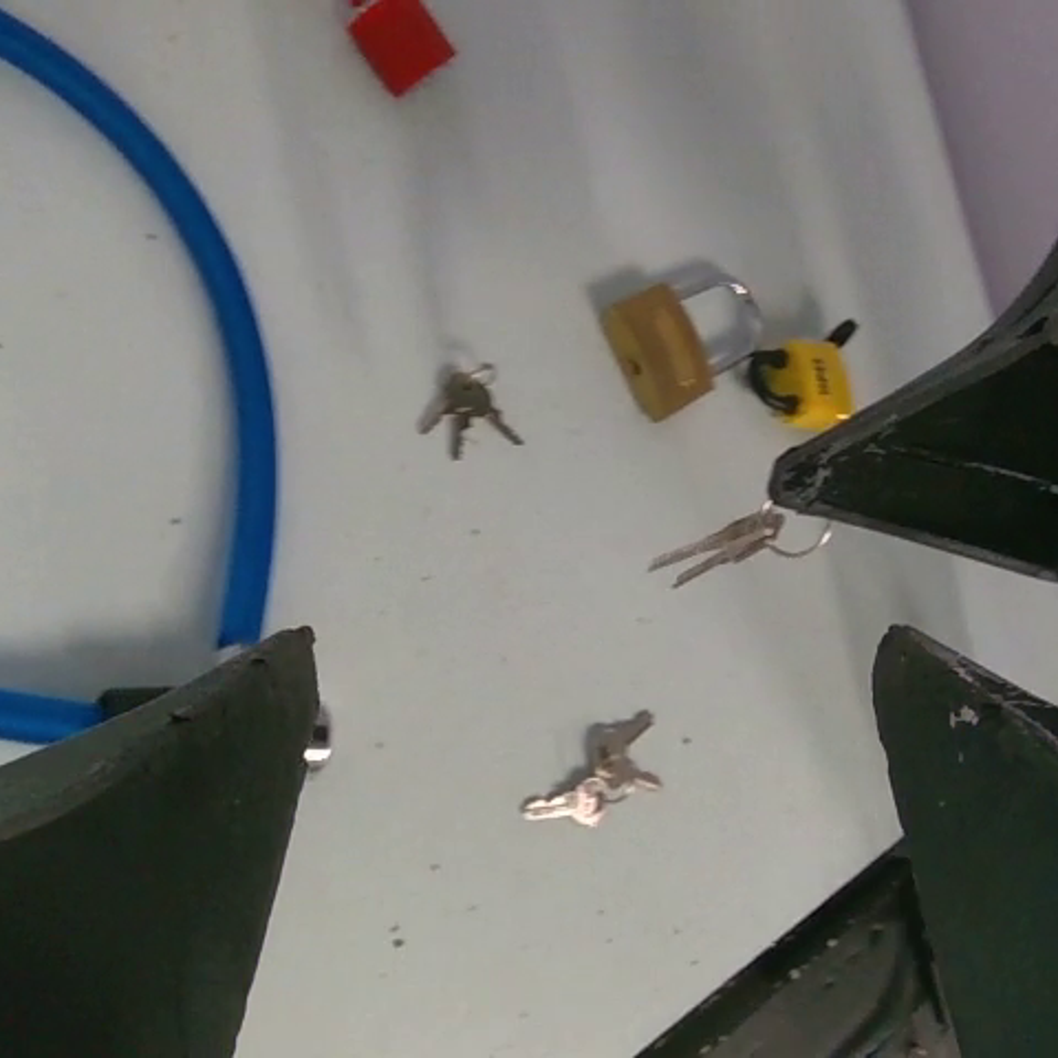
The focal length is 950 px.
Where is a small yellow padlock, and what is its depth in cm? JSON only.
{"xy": [799, 373], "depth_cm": 49.7}
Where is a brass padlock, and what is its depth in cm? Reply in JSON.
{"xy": [668, 362], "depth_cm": 43.3}
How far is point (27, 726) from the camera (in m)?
0.23
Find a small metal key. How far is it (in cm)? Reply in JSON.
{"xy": [461, 402], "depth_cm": 36.2}
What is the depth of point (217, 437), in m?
0.29
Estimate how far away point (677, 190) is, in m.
0.49
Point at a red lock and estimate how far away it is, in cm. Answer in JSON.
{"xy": [384, 42], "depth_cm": 35.7}
